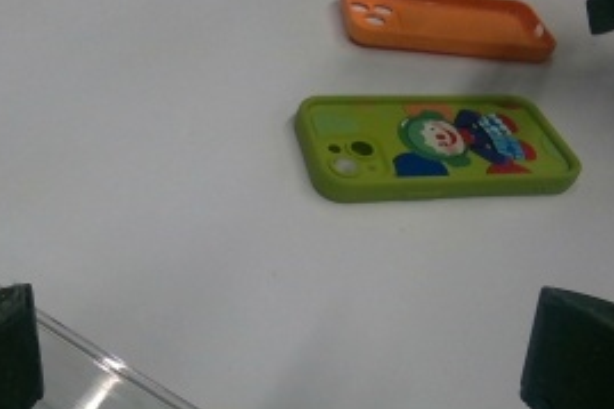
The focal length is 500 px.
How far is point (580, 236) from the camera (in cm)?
25.3
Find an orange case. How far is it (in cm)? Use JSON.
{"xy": [457, 23], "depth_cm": 38.1}
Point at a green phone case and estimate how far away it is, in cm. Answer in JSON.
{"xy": [389, 147], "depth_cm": 26.6}
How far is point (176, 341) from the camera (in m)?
0.20
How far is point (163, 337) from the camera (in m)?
0.20
